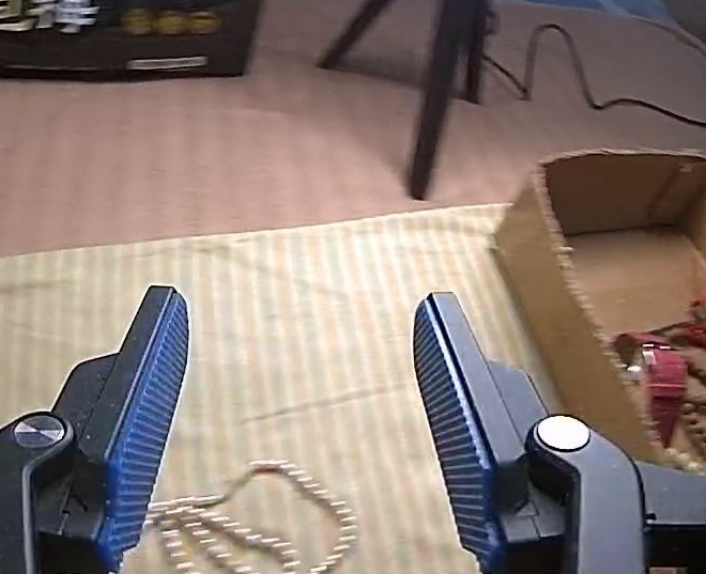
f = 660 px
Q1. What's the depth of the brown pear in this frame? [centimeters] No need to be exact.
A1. I can't answer that: there isn't a brown pear in the photo.

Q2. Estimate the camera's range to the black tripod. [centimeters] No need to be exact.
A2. Its depth is about 34 cm.

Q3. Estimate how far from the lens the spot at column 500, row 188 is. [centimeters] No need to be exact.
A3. Somewhere near 42 cm.

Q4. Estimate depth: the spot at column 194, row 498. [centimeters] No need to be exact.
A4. The camera is 25 cm from the spot at column 194, row 498.

